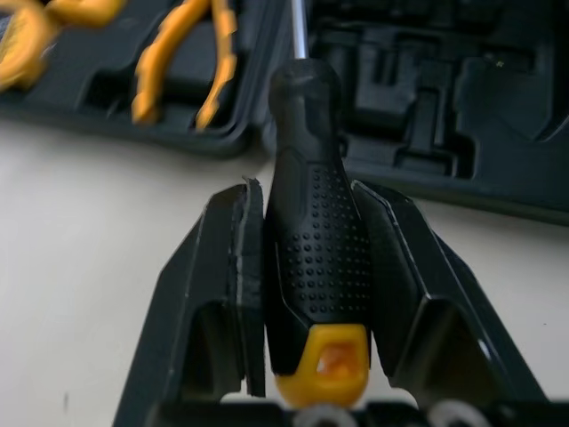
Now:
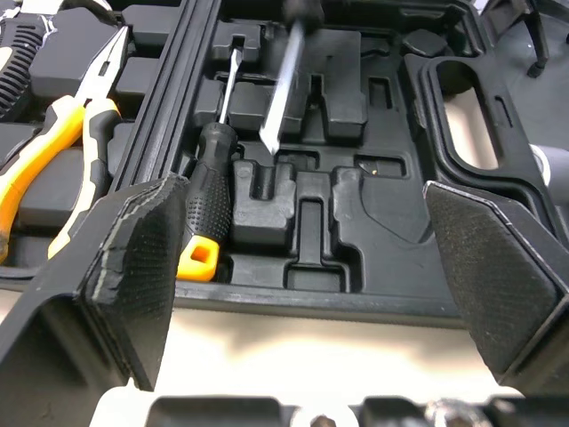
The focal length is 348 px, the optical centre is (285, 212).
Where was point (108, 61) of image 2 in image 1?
out of view
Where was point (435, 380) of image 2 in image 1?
[525, 259]
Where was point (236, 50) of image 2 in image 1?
out of view
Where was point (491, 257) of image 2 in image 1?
on the gripper
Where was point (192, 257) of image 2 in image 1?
hidden
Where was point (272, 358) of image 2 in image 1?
hidden
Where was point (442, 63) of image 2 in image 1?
out of view
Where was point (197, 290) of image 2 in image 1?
hidden
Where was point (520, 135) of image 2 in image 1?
out of view
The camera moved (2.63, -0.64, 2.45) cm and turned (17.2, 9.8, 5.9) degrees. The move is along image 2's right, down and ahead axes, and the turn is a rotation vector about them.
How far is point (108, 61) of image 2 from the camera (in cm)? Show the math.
In image 1: out of view, so can't triangulate
Depth by eye ≈ 21.9 cm
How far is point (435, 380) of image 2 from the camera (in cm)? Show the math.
In image 1: (525, 259)
Lens distortion: small
With the camera's turn undone = (525, 259) rotated by (-17.2, -9.8, -5.9) degrees = (468, 340)
Disparity in y = 340 - 380 = -40 px
Pixels from centre = 340 - 212 = 128 px
Depth = (focal length × move down - pixels from centre × move ahead) / disparity = (348 × (-0.64) - 128 × 2.45) / (-40) = (-222.72 - 313.6) / (-40) = -536.32 / (-40) = 13.4 cm
